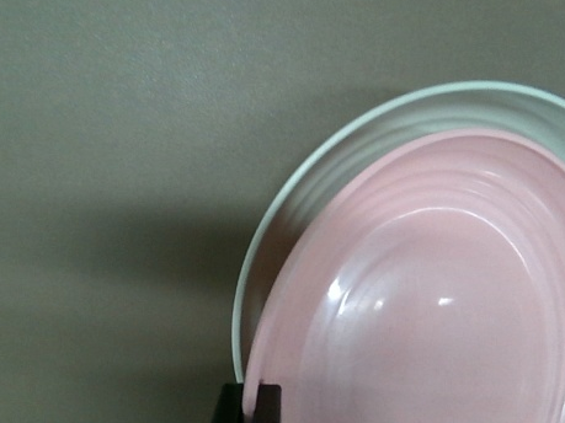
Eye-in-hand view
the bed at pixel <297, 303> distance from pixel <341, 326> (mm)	no bed visible
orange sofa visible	no
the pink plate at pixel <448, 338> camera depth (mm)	182
